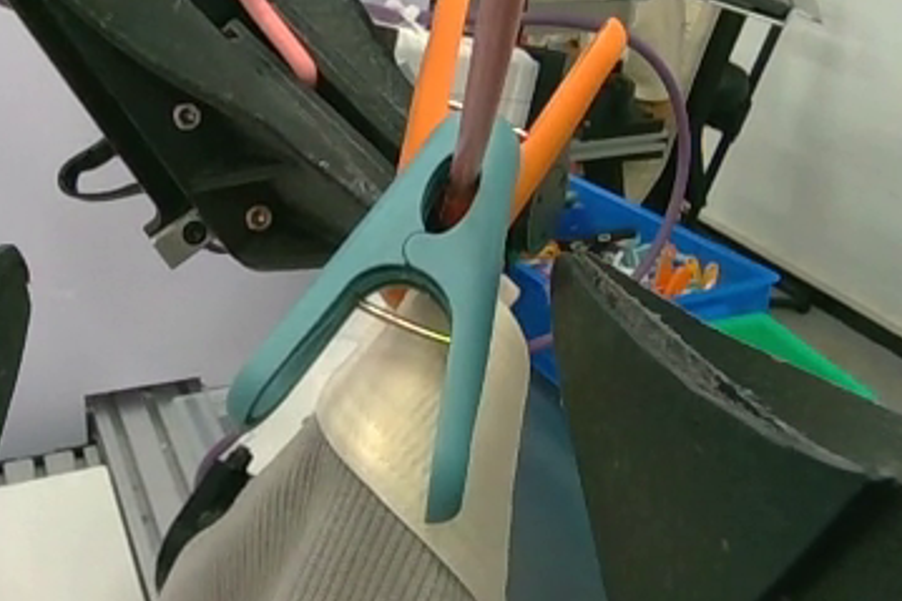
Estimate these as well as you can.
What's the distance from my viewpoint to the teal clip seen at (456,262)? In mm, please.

approximately 137 millimeters

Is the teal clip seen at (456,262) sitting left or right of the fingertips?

right

